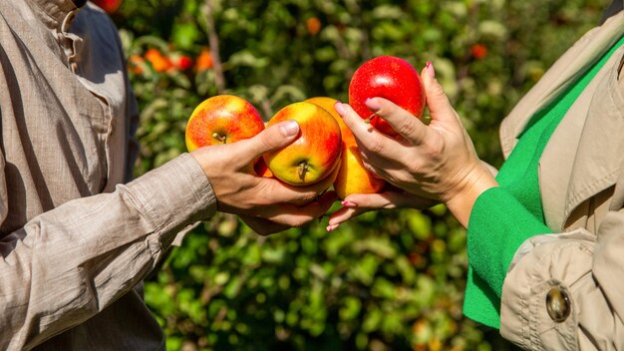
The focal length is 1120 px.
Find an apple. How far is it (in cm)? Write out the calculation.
Pixel: (349, 159)
Endpoints: (324, 97), (363, 192)
Size in pixels = sqrt((363 - 324)**2 + (192 - 97)**2) = 103 px
Physical size ~ 9.0 cm
Depth = focal length * physical size / size in pixels = 1120 * 9.0 / 103 = 97.9 cm
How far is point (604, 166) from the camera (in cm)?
85.5
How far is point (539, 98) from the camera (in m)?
1.04
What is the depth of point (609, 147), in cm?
85.4
